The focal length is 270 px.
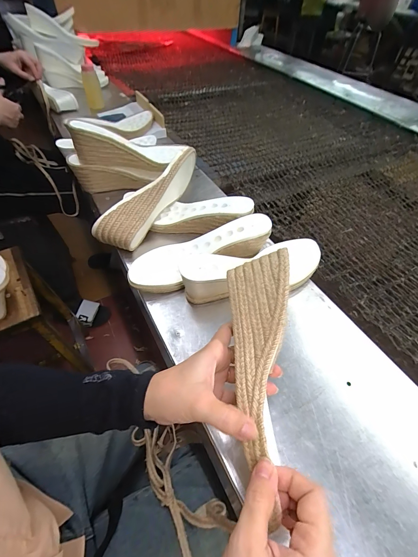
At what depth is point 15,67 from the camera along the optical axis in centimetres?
78.4

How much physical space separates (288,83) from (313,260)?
1143mm

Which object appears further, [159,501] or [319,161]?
[319,161]

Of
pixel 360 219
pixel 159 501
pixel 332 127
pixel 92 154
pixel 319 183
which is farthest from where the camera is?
pixel 332 127

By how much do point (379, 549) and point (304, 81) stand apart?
1.517 meters

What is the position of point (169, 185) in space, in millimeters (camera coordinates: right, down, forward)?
(-68, -161, 467)

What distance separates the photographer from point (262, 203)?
24.67 inches

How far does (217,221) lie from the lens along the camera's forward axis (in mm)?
474

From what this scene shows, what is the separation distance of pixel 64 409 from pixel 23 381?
0.188 feet

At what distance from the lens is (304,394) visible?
334 mm

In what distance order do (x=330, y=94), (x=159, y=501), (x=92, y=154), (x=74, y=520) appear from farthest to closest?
(x=330, y=94) → (x=92, y=154) → (x=159, y=501) → (x=74, y=520)

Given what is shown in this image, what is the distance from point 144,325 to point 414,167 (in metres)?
1.137

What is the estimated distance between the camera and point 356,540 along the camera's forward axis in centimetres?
25.2

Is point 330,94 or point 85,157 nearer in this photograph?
point 85,157

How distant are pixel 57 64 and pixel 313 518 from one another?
124.8 centimetres

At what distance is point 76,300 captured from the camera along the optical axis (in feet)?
4.109

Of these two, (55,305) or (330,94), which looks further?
(330,94)

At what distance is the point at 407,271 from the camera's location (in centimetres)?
51.8

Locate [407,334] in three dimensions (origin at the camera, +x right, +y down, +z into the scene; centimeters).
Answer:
(31.2, 8.8, 42.6)

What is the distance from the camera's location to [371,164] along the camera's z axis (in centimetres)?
76.8

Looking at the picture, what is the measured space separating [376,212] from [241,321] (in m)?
0.544

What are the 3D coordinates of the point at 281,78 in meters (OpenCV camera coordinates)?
(0.331, -0.914, 1.233)

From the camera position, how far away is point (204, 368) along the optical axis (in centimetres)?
24.8
